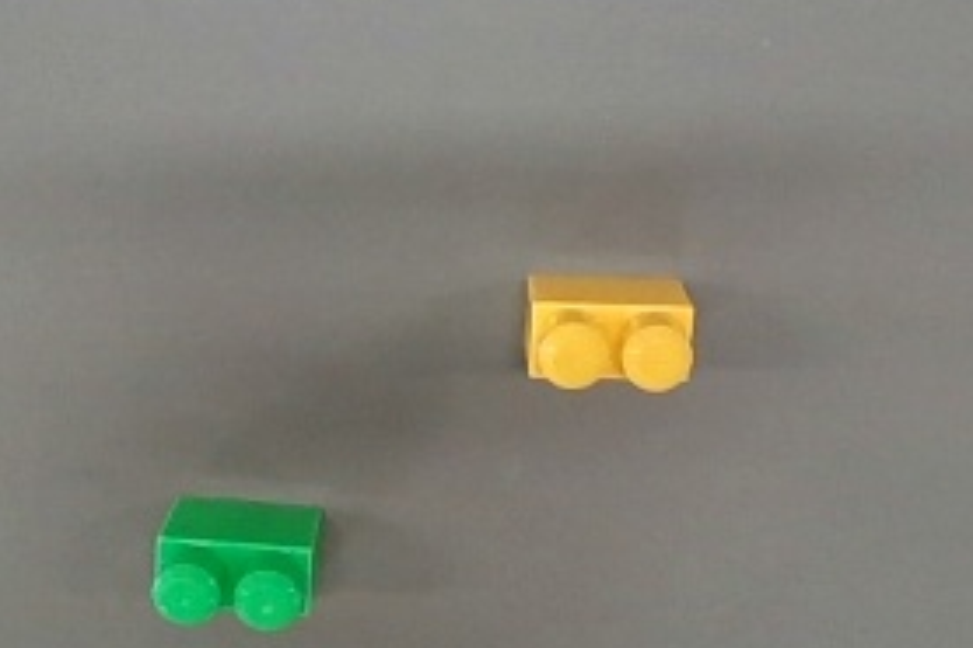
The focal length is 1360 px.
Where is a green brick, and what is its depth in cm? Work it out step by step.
Location: (246, 555)
Edge pixels: (155, 556), (315, 570)
Size in the image = √((315 − 155)² + (570 − 556)²) = 161 px
True size ≈ 6.4 cm
Distance = focal length × true size ÷ size in the image = 1360 × 6.4 ÷ 161 = 54.1 cm
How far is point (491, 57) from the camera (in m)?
0.534
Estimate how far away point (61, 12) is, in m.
0.530
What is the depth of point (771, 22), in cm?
53.1
